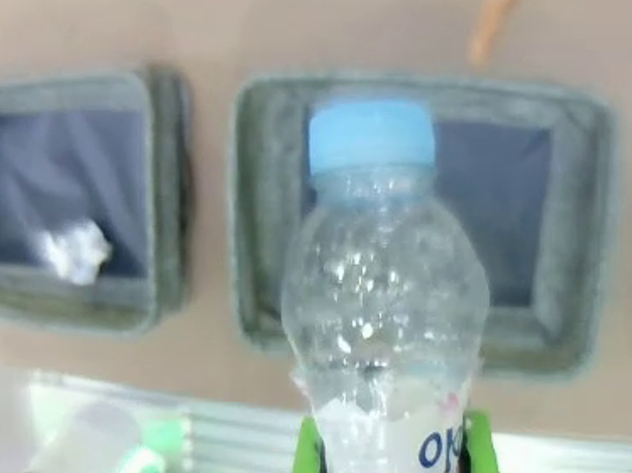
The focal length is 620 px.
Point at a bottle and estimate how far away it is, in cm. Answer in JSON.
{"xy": [385, 292], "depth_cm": 12.1}
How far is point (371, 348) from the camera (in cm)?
12.1
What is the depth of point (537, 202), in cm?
50.3
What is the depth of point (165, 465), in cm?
77.2
